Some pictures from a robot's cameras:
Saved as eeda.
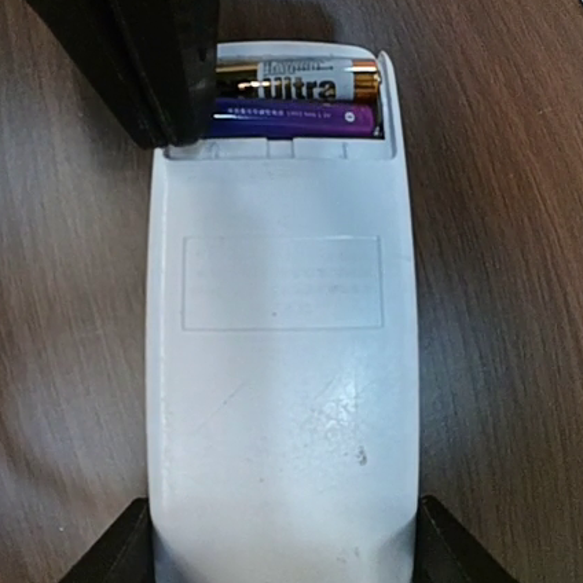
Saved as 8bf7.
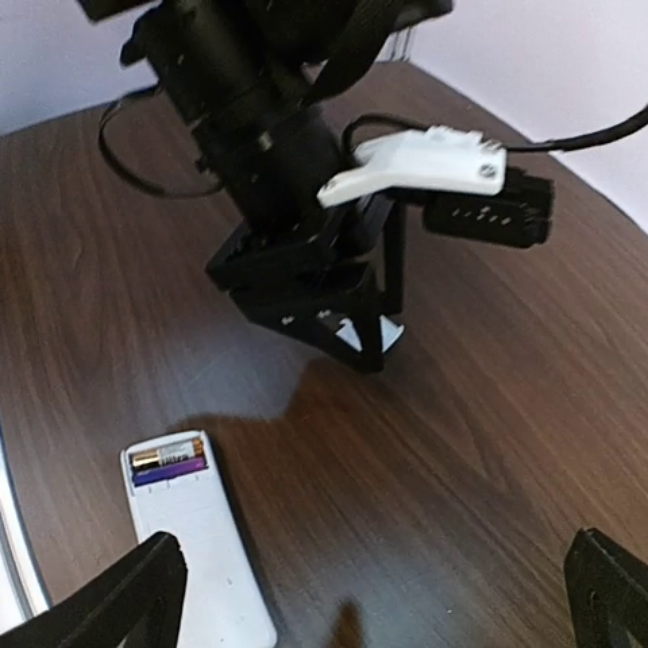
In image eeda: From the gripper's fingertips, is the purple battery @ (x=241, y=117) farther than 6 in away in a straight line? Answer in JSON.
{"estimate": false}

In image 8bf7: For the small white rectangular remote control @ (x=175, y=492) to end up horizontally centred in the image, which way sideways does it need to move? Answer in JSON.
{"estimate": "right"}

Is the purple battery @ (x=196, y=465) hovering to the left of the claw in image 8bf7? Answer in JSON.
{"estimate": true}

